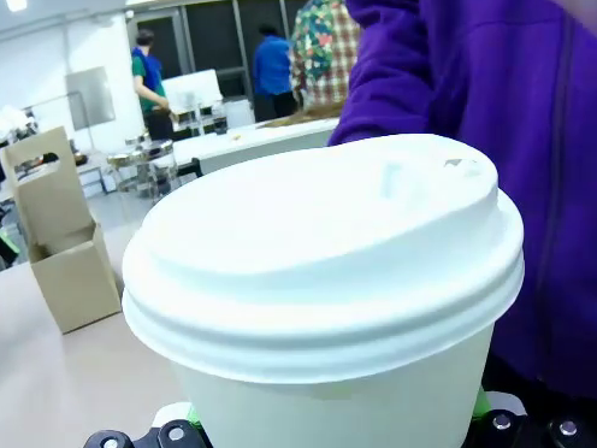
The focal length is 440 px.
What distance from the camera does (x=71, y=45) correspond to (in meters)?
5.19

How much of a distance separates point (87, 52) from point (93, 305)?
6091 millimetres

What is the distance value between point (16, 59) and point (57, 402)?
6.27 meters

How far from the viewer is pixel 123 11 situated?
538.2cm

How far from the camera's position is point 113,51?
549.7cm

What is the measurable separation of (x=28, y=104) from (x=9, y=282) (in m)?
5.73

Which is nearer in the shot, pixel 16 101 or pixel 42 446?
pixel 42 446

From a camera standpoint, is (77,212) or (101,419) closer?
(101,419)

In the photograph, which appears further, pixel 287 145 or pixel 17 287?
pixel 287 145

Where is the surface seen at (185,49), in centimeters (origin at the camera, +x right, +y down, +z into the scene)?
(-157.6, -244.0, 569.4)

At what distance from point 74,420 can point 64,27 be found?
20.822ft

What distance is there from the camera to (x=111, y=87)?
561.3cm

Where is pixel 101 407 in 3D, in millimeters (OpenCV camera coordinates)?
(-168, 153, 323)

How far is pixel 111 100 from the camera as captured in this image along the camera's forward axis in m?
5.66

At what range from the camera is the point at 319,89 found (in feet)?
7.74

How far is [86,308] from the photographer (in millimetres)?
461

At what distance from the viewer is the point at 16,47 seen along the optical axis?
4.78 metres
